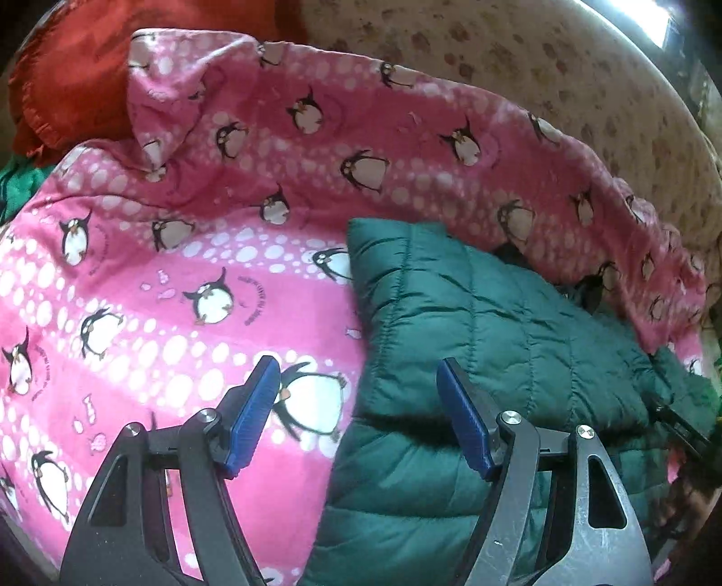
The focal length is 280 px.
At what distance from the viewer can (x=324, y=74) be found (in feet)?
0.733

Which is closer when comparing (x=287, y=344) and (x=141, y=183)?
(x=287, y=344)

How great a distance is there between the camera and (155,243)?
230 mm

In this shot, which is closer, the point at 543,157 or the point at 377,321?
the point at 377,321

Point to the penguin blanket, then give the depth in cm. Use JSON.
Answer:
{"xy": [180, 280], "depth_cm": 21.1}

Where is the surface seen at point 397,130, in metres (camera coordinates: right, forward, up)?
(0.044, 0.264, 0.180)

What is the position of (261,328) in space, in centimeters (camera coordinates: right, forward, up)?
(-6.9, 19.1, -2.4)

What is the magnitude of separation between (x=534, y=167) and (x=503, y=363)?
25.1 centimetres

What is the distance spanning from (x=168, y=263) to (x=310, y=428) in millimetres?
202

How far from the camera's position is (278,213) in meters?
0.290

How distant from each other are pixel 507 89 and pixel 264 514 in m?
0.466

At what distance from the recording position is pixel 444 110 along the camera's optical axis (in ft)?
0.820

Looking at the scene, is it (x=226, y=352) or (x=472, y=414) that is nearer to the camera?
(x=472, y=414)

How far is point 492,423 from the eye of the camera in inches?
2.78

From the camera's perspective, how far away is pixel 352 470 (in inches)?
4.42

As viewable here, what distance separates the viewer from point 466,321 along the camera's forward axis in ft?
0.542

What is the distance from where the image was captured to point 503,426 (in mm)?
68

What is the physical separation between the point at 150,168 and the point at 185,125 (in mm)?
59
